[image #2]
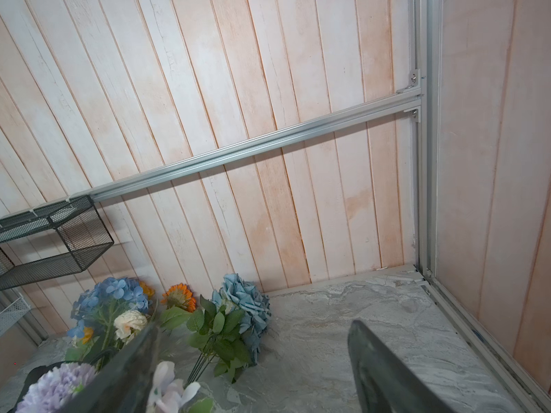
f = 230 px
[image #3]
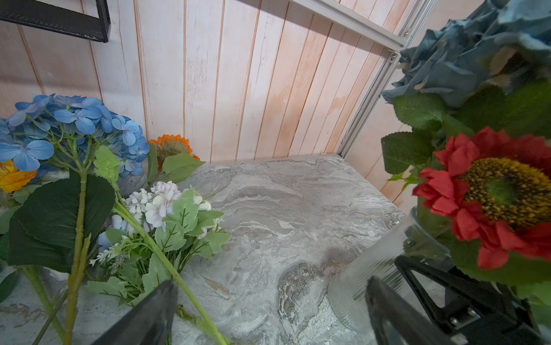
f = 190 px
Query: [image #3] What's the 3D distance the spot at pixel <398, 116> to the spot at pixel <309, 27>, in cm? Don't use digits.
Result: forty-one centimetres
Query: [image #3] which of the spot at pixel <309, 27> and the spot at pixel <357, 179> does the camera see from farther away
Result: the spot at pixel <357, 179>
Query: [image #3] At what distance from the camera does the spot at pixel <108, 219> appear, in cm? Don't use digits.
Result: twenty-nine centimetres
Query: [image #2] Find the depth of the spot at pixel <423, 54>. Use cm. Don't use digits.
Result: forty-four centimetres
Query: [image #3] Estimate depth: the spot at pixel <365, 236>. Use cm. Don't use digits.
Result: forty-seven centimetres
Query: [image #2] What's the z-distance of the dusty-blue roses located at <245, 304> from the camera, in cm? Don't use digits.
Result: forty-nine centimetres
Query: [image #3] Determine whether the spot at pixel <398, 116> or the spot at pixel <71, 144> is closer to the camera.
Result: the spot at pixel <398, 116>
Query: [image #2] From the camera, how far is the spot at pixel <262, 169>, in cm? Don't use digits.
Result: fifty-five centimetres
